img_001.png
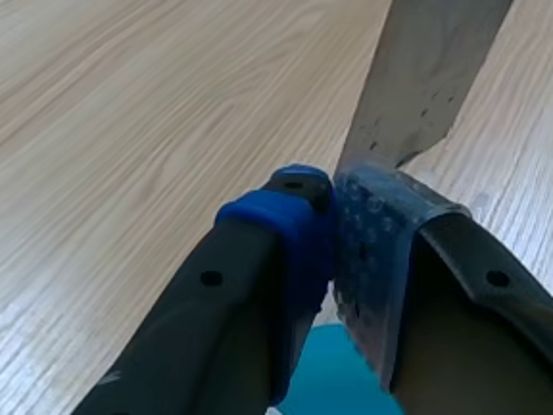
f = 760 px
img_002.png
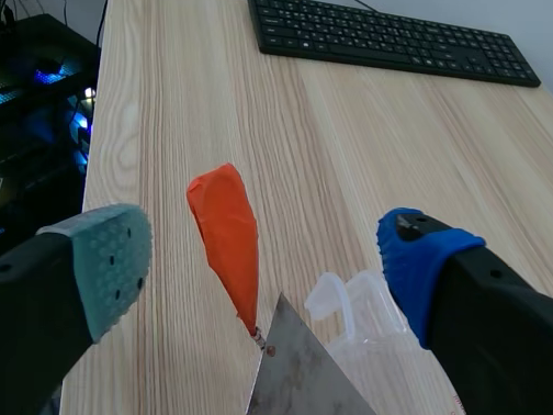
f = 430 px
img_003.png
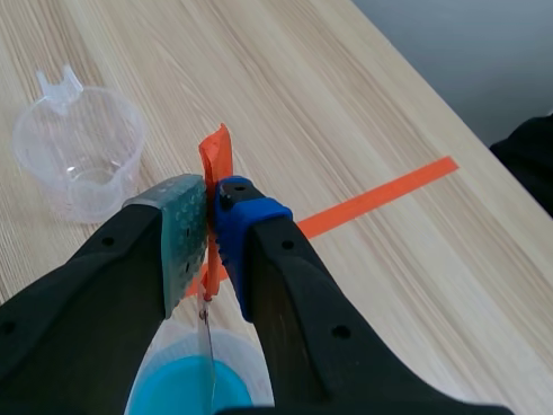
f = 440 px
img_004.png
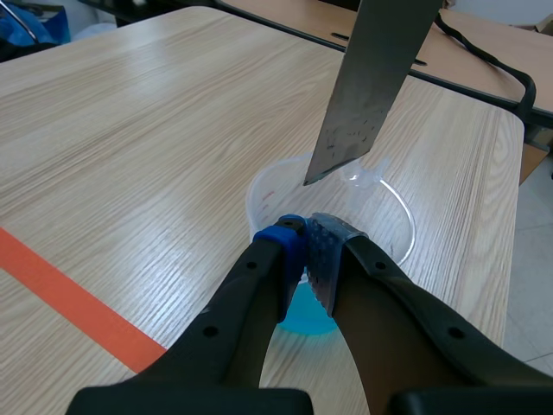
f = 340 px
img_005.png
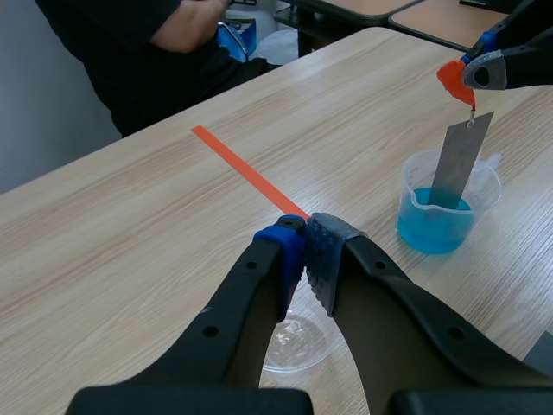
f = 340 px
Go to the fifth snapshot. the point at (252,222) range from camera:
42.8 cm
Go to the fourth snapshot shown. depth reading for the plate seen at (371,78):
13.0 cm
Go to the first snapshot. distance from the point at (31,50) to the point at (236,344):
40.9 cm
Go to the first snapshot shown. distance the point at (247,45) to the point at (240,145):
10.1 cm
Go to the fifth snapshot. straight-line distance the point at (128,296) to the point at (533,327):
41.1 cm
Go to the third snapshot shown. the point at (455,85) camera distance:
102.4 cm
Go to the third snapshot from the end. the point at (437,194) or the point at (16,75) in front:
the point at (16,75)
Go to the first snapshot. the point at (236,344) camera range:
8.3 cm
